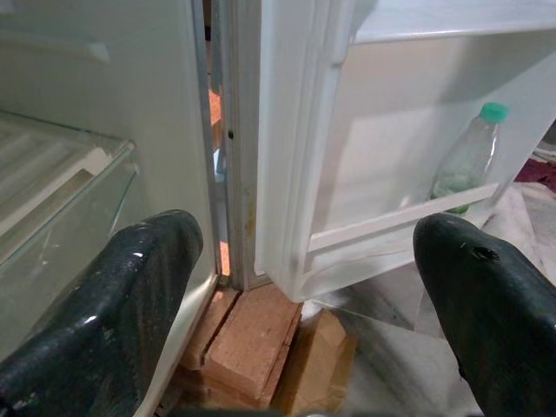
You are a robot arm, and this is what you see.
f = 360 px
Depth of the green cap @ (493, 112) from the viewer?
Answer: 46.2 cm
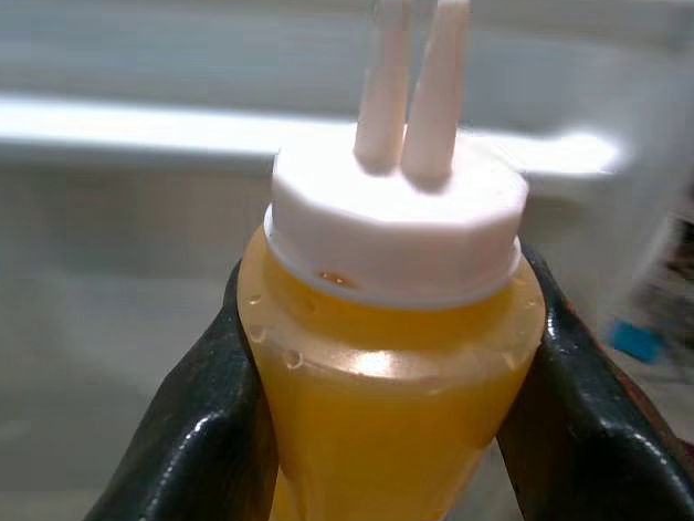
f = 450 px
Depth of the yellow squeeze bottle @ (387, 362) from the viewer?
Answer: 5.5 cm
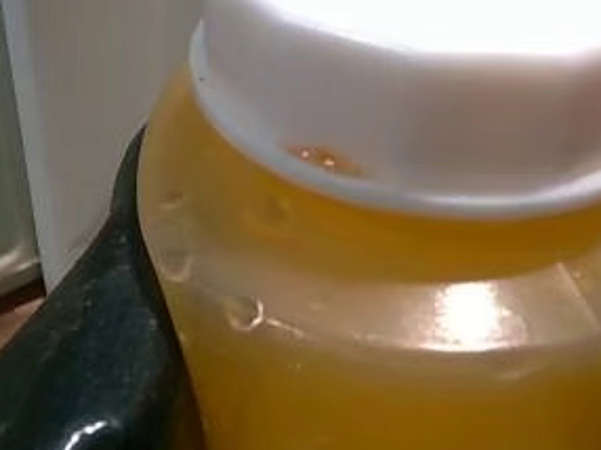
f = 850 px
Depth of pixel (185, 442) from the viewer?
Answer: 6.4 cm
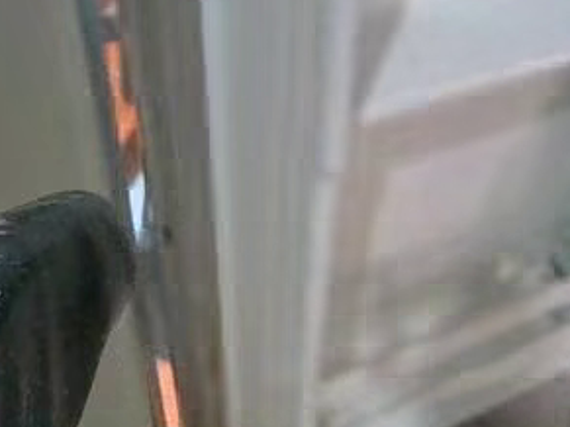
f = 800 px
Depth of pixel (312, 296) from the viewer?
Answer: 44.1 cm
